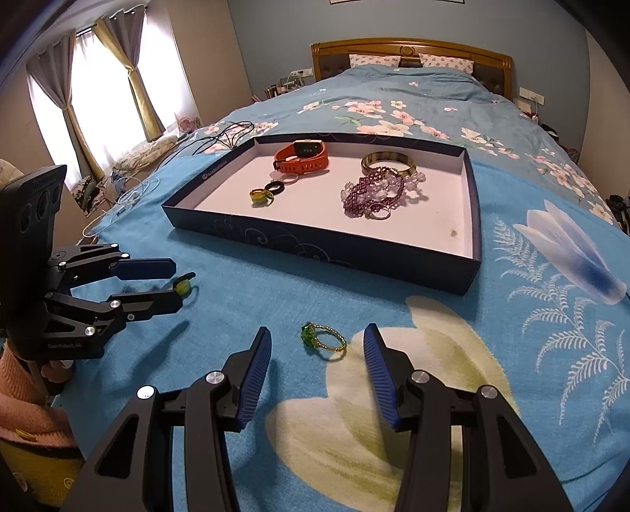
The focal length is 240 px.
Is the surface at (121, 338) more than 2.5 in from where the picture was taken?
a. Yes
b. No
a
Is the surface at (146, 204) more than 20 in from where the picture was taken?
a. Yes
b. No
b
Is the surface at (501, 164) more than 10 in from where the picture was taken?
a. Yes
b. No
a
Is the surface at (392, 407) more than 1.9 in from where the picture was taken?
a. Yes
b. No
a
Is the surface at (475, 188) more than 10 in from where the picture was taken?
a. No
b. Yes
a
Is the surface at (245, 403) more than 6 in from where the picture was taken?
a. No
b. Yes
a
